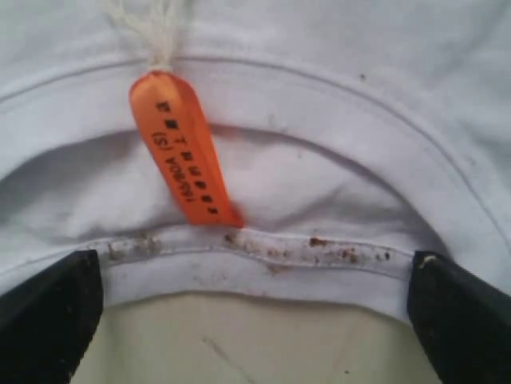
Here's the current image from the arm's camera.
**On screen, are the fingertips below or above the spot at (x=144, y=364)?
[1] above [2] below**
[1] above

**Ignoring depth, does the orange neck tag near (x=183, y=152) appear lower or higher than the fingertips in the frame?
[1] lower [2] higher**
[2] higher

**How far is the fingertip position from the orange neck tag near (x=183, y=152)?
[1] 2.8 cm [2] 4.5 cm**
[2] 4.5 cm

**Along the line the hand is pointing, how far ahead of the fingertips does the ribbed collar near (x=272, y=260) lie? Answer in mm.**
10 mm.

